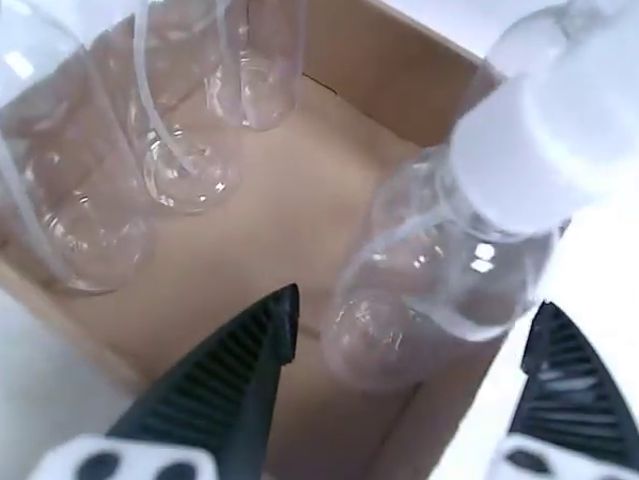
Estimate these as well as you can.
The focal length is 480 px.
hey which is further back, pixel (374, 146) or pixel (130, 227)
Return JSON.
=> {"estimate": "pixel (374, 146)"}
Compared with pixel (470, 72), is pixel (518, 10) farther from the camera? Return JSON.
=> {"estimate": true}
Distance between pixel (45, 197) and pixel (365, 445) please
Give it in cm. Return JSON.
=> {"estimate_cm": 15.4}
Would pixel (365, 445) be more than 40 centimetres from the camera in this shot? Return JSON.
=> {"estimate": false}
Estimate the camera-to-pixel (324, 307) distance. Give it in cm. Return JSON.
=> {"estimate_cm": 18.9}
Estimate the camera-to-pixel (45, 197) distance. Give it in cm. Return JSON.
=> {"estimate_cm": 19.3}
